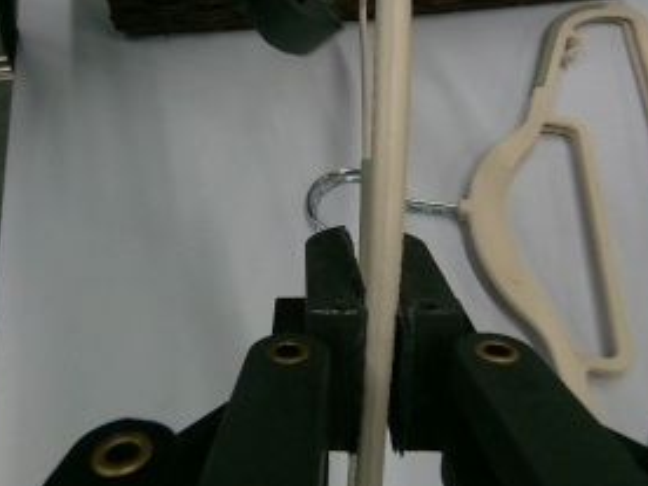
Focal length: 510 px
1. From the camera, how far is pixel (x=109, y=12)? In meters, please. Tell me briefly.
The depth of pixel (x=109, y=12) is 0.346 m.
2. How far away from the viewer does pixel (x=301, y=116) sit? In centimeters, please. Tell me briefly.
The distance from the camera to pixel (x=301, y=116) is 30.1 cm.
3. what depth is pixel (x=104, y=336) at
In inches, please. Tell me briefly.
From the viewpoint of this photo, pixel (x=104, y=336) is 8.7 in away.
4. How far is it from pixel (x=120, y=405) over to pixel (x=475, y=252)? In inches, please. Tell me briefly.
The estimated distance from pixel (x=475, y=252) to pixel (x=120, y=405) is 7.0 in.
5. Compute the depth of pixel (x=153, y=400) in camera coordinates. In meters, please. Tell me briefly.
The distance between the lens and pixel (x=153, y=400) is 0.206 m.
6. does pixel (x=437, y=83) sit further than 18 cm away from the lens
Yes.
